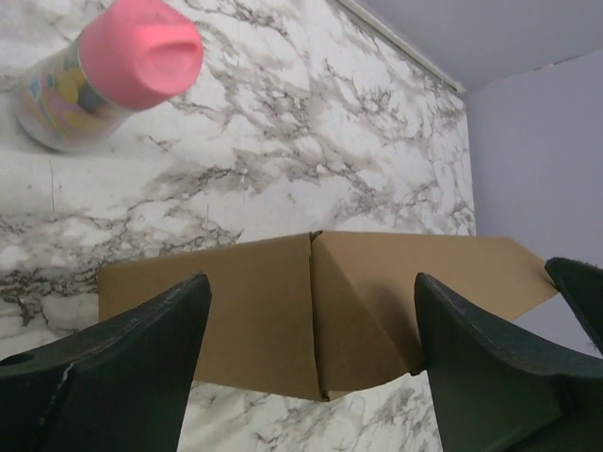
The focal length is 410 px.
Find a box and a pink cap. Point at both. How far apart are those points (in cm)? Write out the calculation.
Box: pixel (310, 338), depth: about 14.8 cm
Pink cap: pixel (141, 47), depth: about 15.8 cm
Offset in the image plane: about 12.9 cm
Depth offset = 15.8 - 14.8 = 1.0 cm
Straight-line distance = sqrt(offset in the image plane^2 + depth offset^2) = sqrt(12.9^2 + 1.0^2) = 12.9 cm
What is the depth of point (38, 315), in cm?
23.2
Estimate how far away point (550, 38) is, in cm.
67.4
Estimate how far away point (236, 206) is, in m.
0.352
